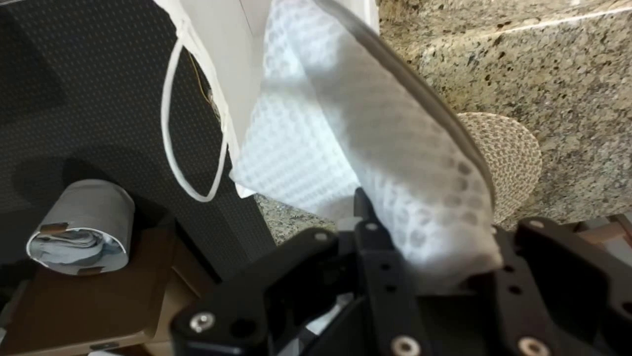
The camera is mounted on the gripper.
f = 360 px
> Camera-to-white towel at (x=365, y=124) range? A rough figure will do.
About 13 cm
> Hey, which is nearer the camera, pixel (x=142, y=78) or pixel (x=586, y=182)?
Pixel (x=586, y=182)
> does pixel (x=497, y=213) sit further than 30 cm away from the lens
Yep
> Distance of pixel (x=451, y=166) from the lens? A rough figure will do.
About 12 cm
